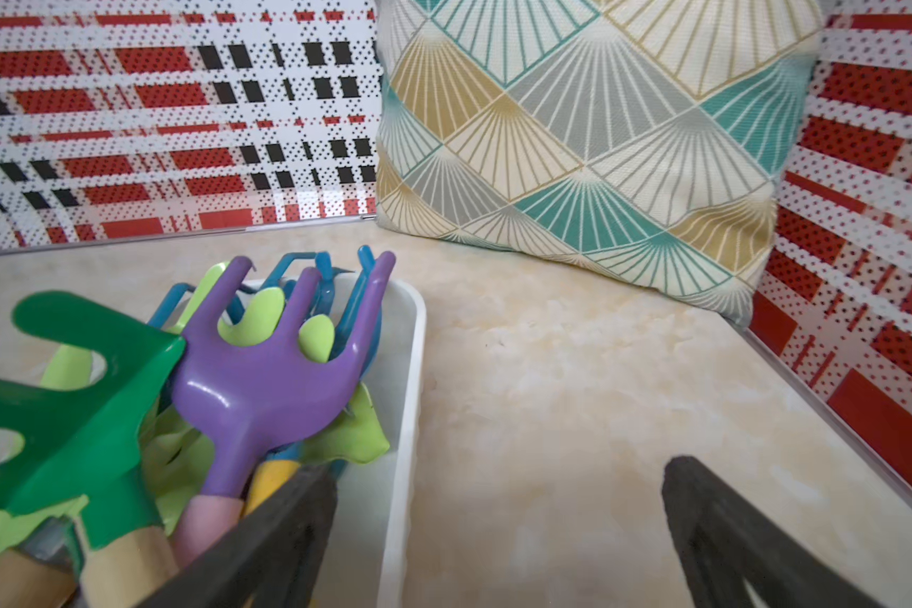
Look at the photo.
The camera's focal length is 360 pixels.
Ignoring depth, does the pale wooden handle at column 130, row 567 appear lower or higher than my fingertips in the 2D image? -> In the 2D image, the pale wooden handle at column 130, row 567 appears lower than the fingertips.
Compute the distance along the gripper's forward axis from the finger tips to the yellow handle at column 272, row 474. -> 1.2 in ahead.
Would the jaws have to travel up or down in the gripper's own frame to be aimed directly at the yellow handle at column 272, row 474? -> Go down.
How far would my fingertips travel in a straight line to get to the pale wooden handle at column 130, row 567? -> It's 4.0 in.
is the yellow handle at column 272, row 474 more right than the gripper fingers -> No.
